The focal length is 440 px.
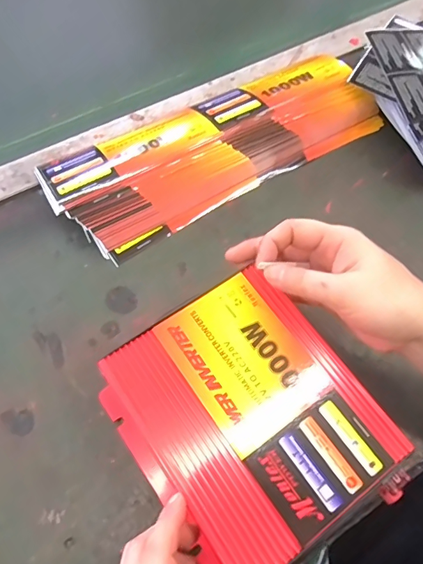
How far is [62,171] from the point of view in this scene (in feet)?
1.37

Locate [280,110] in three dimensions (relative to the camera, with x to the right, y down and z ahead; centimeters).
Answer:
(7.1, -17.5, 44.7)

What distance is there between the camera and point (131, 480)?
0.34 metres

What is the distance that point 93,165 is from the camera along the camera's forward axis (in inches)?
16.42

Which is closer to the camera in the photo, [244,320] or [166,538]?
[166,538]

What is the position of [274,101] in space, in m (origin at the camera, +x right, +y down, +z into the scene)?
(0.064, -0.185, 0.450)

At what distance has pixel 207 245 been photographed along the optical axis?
0.42 meters

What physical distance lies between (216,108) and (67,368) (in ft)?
0.96

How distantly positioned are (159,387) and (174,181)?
20.4 centimetres

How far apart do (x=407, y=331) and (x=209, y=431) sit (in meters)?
0.14

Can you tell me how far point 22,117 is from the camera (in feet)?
3.31

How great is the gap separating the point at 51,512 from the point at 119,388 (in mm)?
116

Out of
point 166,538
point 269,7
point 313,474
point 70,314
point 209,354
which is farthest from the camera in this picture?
point 269,7

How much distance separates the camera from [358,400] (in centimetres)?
30.0

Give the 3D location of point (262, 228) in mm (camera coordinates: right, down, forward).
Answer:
(50, -53, 435)

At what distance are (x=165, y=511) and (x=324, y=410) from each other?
0.12 metres

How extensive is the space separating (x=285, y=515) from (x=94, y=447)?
15.7 centimetres

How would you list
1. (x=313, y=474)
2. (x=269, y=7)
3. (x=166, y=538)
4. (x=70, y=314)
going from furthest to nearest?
1. (x=269, y=7)
2. (x=70, y=314)
3. (x=313, y=474)
4. (x=166, y=538)

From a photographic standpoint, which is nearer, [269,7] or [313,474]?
[313,474]

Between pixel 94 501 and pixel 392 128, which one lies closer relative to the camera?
pixel 94 501

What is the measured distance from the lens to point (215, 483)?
27.6 centimetres

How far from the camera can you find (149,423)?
288 mm

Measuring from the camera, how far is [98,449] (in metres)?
0.34
